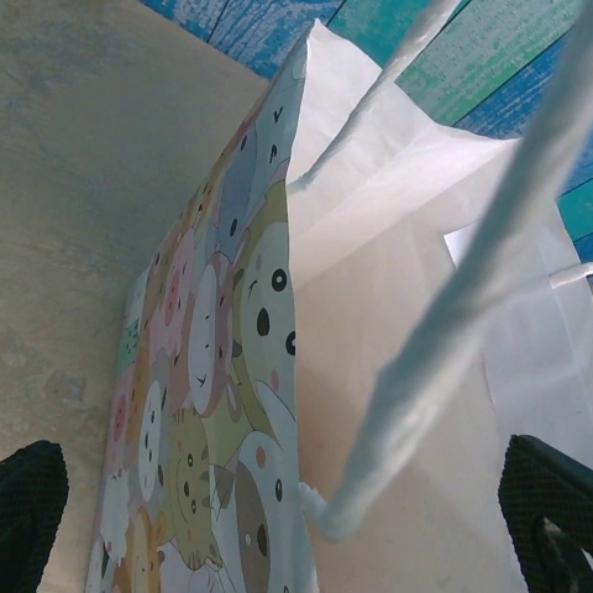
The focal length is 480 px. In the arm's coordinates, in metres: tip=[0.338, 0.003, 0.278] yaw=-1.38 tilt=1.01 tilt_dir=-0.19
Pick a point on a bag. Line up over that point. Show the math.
Bag: pixel (199, 513)
Spot straight below the gripper: (75, 502)
Gap right in the image ≈ 0.009 m
Gap up in the image ≈ -0.008 m
Image right, in the arm's axes = (cos(yaw), sin(yaw)) = (cos(-1.38), sin(-1.38)) = (0.190, -0.982)
Image up, in the arm's axes = (-sin(yaw), cos(yaw)) = (0.982, 0.190)
Move = gap right × image right + gap up × image up = 0.009 × (0.190, -0.982) + (-0.008) × (0.982, 0.190) = (-0.006, -0.010) m
New position = tip + move = (0.338, 0.003) + (-0.006, -0.010) = (0.332, -0.007) m
Distance to move = √((-0.006)² + (-0.010)²) = 0.012 m
Lined up to begin with (within 0.02 m)? 0.012 < 0.02, so yes
